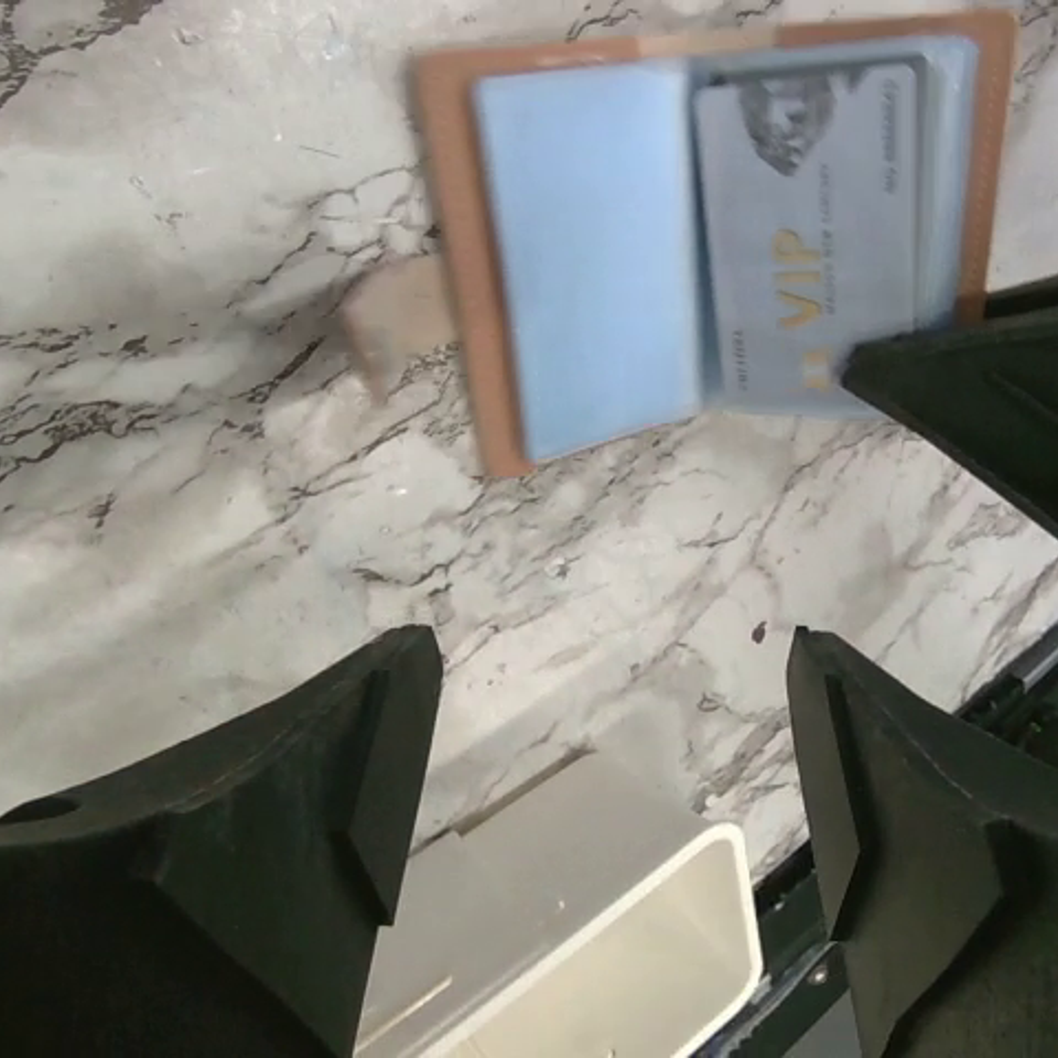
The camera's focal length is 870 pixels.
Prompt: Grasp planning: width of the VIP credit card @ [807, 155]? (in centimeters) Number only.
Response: 5.5

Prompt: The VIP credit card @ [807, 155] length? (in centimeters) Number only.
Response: 8.6

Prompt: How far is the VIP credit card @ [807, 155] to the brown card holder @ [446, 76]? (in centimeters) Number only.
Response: 8.8

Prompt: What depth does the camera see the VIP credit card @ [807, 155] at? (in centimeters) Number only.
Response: 21.3

